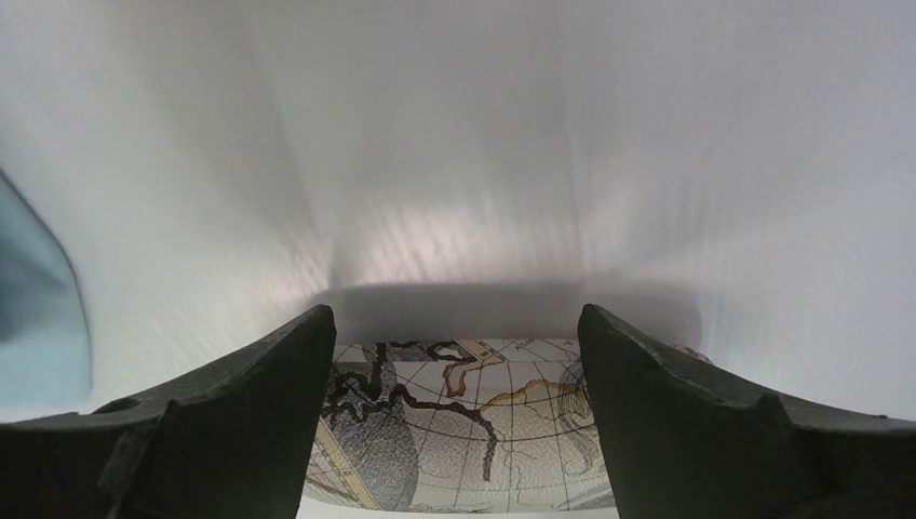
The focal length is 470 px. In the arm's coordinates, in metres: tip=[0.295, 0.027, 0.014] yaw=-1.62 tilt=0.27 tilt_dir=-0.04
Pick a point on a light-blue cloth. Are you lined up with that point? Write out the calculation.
Light-blue cloth: at (45, 361)
Going straight down, the gripper lands at: (456, 297)
Error right in the picture ≈ -0.152 m
Error up in the picture ≈ -0.029 m
Picture right, in the arm's axes = (cos(yaw), sin(yaw)) = (cos(-1.62), sin(-1.62)) = (-0.049, -0.999)
Picture up, in the arm's axes = (-sin(yaw), cos(yaw)) = (0.999, -0.049)
Move = error right × picture right + error up × picture up = -0.152 × (-0.049, -0.999) + (-0.029) × (0.999, -0.049) = (-0.022, 0.153) m
Target = tip + move = (0.295, 0.027) + (-0.022, 0.153) = (0.273, 0.180) m
Length of the move = √((-0.022)² + 0.153²) = 0.155 m
Lined up (within 0.02 m)? 0.155 ≥ 0.02, so no
